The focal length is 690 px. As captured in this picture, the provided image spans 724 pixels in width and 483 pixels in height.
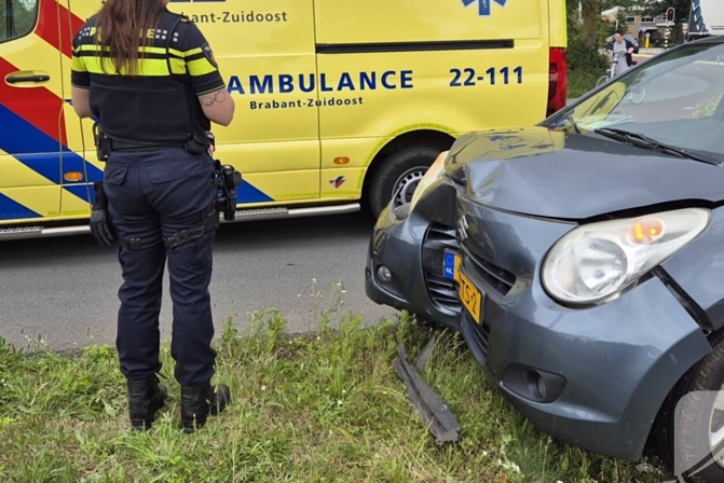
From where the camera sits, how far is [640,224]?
2137 millimetres

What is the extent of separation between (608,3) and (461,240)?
67100 mm

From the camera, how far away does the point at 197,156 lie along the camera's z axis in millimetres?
2513

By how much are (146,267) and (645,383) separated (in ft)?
5.77

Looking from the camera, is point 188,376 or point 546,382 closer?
point 546,382

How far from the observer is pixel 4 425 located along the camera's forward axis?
262cm

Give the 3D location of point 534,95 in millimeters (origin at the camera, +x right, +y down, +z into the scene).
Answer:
(1311, -1111, 5170)

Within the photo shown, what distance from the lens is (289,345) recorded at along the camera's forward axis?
3.37 metres

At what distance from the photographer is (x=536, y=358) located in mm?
2136

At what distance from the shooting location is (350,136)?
194 inches

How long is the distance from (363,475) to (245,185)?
9.36ft

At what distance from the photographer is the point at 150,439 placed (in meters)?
2.58

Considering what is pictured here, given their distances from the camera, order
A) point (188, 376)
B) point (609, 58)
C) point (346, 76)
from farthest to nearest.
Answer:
point (609, 58) → point (346, 76) → point (188, 376)

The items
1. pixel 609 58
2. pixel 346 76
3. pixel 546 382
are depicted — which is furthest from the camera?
pixel 609 58

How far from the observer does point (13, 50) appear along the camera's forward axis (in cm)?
430

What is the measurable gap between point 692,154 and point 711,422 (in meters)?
0.98

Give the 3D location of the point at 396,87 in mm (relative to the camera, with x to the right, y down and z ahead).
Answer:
(248, -1106, 4899)

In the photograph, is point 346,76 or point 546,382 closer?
point 546,382

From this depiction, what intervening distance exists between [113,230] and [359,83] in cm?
264

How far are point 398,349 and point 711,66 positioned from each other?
6.57 feet

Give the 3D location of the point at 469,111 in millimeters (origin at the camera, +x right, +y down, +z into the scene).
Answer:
(806, -971, 5094)

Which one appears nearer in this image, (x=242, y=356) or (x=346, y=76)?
(x=242, y=356)

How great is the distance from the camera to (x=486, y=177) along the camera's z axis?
2.56m
